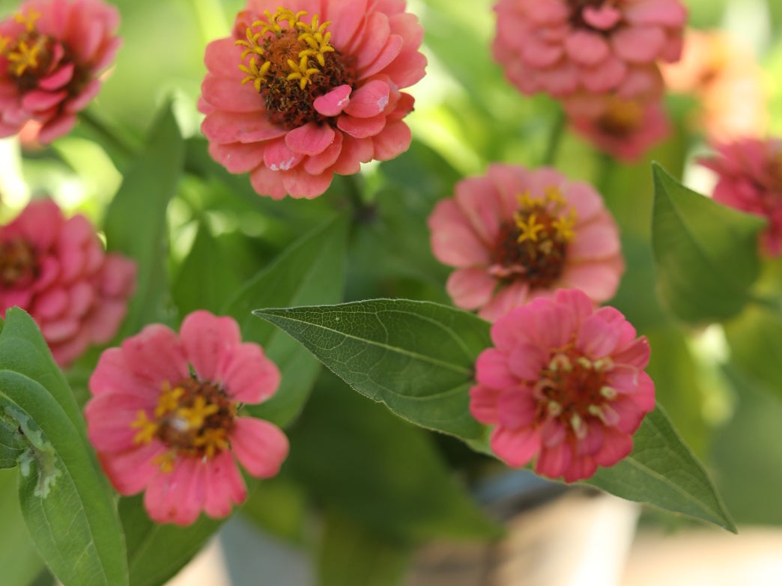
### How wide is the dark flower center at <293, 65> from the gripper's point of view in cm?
Approximately 2.5 cm

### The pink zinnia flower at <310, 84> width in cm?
Approximately 5.1 cm

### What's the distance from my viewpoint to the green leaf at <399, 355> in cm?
Approximately 41.2 cm

